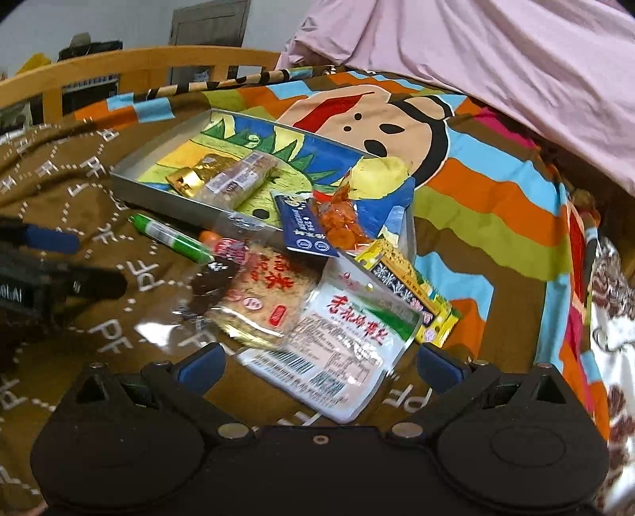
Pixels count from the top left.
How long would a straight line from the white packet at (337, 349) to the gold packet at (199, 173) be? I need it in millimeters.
My estimate is 271 millimeters.
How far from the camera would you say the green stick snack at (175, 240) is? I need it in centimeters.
Close to 27 centimeters.
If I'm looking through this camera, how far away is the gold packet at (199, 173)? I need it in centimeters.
34 centimeters.
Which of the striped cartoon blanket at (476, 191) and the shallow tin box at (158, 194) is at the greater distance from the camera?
Looks like the striped cartoon blanket.
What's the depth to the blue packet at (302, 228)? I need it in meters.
Maybe 0.26 meters.
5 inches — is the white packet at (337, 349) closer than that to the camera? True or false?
False.
